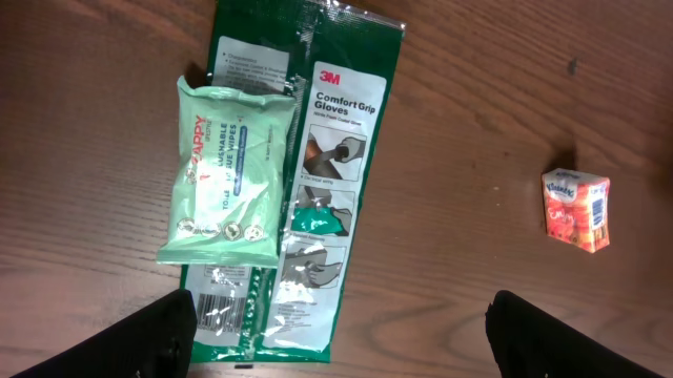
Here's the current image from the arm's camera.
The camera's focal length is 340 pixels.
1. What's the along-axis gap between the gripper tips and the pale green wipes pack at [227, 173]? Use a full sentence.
The pale green wipes pack at [227, 173] lies ahead of the gripper tips, along the gripper axis, by 5.5 inches.
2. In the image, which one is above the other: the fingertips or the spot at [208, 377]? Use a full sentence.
In the image, the fingertips are above the spot at [208, 377].
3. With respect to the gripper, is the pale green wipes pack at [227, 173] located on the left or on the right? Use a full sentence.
With the gripper as reference, the pale green wipes pack at [227, 173] sits to the left.
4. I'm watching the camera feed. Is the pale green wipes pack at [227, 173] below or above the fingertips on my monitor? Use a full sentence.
In the camera image, the pale green wipes pack at [227, 173] is above the fingertips.
